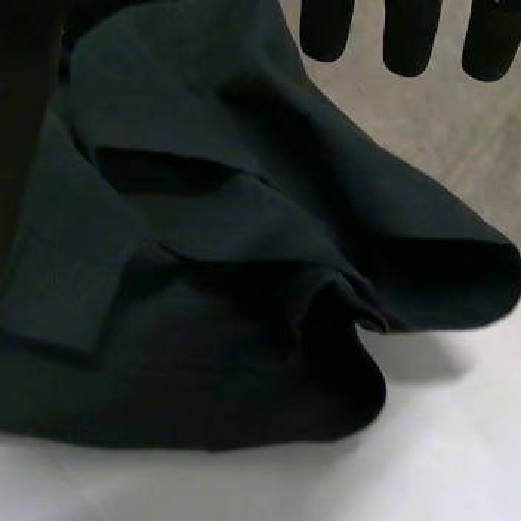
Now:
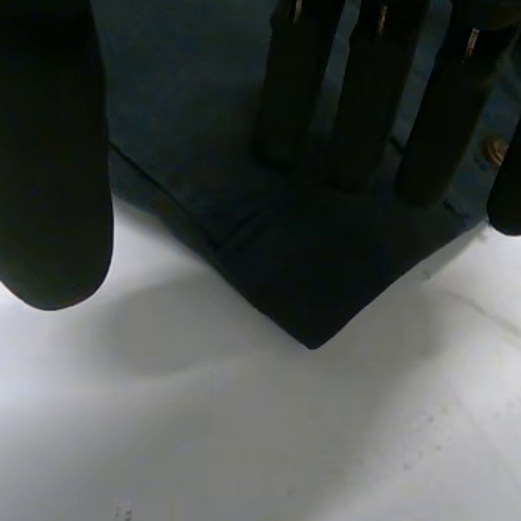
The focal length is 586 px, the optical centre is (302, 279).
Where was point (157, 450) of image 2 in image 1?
out of view
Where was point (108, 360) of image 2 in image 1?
out of view
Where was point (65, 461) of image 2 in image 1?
out of view
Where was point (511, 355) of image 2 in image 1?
out of view
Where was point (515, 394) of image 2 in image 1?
out of view
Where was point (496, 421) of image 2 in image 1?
out of view
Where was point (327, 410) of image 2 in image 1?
out of view
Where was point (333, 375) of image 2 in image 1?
out of view
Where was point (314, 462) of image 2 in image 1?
out of view
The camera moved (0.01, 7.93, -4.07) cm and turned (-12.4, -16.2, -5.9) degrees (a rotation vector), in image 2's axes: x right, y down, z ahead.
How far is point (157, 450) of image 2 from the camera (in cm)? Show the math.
Match in image 1: out of view, so can't triangulate
Estimated depth: about 12.8 cm
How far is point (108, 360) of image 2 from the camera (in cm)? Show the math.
Match in image 1: out of view, so can't triangulate
Estimated depth: about 13.5 cm
